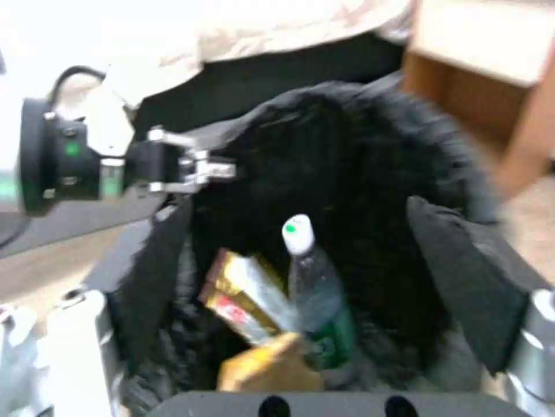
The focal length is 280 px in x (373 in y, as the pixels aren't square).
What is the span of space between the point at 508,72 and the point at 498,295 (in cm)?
87.7

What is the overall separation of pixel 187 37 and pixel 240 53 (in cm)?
14.6

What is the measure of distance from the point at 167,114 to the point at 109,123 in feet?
1.681

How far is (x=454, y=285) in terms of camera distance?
10.1 cm

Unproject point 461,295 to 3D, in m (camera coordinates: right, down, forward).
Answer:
(0.064, 0.023, 0.098)

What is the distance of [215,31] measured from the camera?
2.127 ft

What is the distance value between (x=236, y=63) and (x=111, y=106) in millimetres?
555

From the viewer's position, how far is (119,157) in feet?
0.785

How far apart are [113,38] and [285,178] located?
0.457 meters

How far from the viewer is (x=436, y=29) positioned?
2.764 ft

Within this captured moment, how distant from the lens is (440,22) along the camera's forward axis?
0.827 metres

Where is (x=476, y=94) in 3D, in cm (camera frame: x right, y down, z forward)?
(74.4, -32.2, 105.5)

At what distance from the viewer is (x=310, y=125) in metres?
0.299

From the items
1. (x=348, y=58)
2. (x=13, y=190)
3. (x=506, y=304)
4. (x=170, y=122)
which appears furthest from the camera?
(x=348, y=58)

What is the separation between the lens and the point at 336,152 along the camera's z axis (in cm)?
30.5

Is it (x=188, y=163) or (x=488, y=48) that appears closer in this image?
(x=188, y=163)

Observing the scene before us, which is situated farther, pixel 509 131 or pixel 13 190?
pixel 509 131

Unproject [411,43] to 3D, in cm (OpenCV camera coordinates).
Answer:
(43.6, -40.7, 92.2)

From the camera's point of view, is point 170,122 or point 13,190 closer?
point 13,190

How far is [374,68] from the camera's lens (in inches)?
39.75

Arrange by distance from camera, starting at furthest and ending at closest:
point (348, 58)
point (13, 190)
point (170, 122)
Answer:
point (348, 58) → point (170, 122) → point (13, 190)

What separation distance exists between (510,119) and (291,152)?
105.9 centimetres

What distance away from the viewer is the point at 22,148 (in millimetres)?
200
